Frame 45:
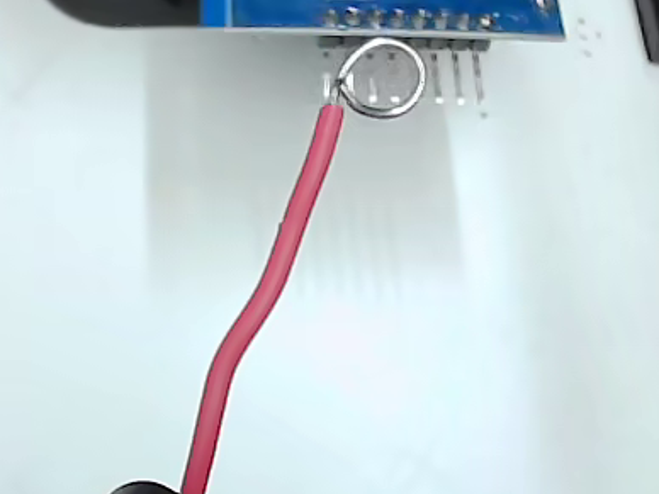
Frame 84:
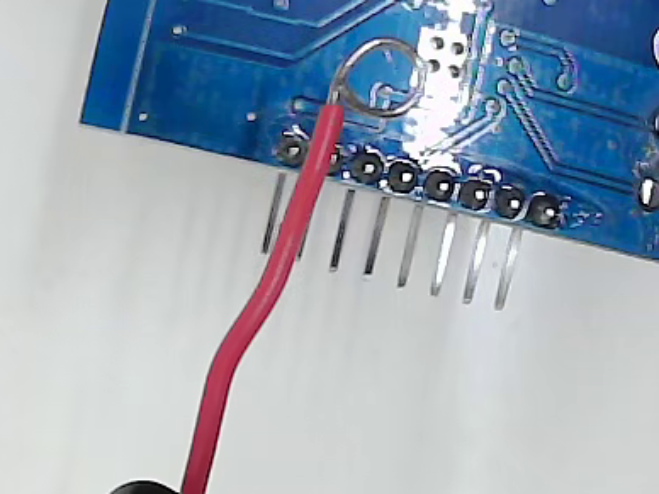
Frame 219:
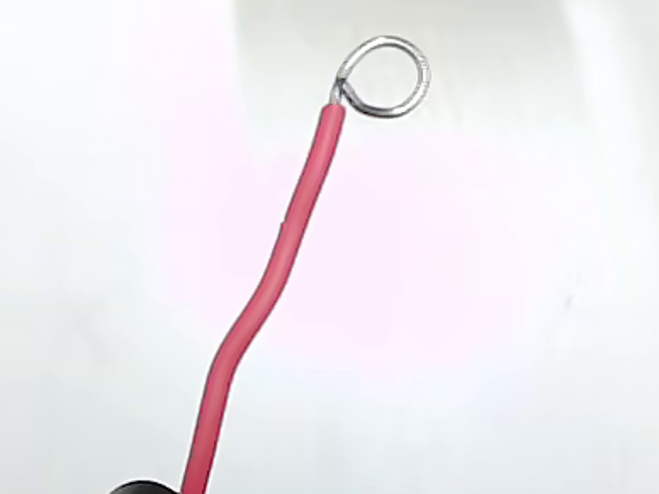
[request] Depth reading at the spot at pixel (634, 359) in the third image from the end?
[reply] Approx. 32.3cm
